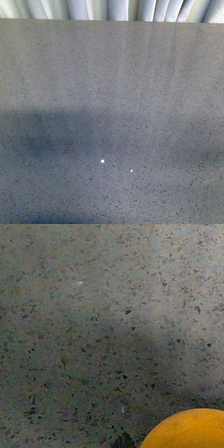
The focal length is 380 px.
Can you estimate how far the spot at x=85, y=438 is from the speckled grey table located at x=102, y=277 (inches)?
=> 3.3
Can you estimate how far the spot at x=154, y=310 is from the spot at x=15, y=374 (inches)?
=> 3.0
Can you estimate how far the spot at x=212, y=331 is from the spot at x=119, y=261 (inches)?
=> 2.5
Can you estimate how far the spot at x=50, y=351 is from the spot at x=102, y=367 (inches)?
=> 1.1
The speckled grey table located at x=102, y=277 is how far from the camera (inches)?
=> 8.1
